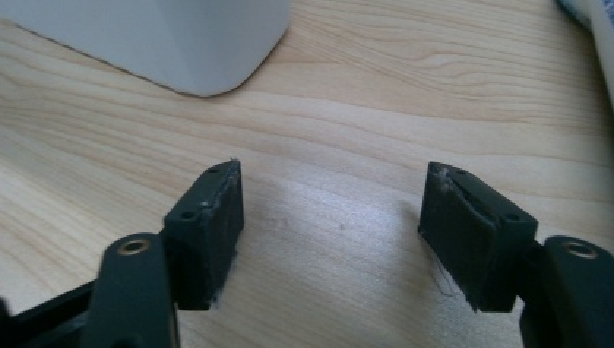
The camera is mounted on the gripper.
The depth of the spot at <220, 27> is 107 mm.
Going straight from the spot at <148, 217> to the spot at <220, 27> covers 69 mm.
The camera's distance to the spot at <250, 164> comes out to 119 mm.
